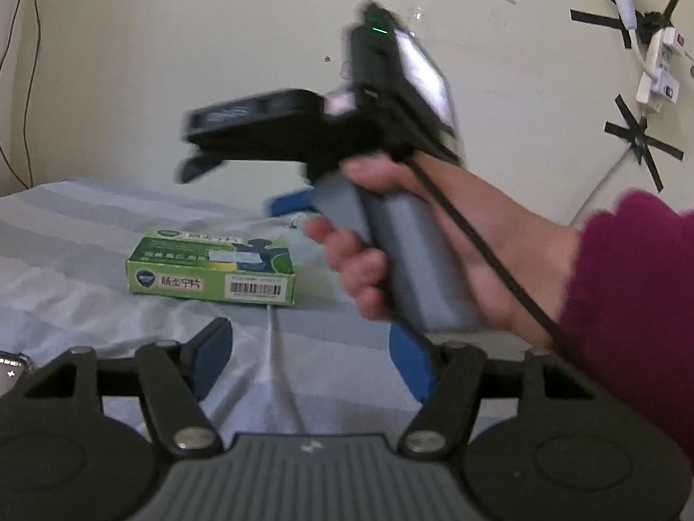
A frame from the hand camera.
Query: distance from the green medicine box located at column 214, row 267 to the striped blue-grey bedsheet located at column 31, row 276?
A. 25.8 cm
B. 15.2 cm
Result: B
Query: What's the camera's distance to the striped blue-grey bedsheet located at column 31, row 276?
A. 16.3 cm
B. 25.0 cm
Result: B
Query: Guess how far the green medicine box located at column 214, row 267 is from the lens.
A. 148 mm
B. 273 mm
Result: B
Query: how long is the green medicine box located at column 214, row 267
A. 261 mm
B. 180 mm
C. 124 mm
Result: C
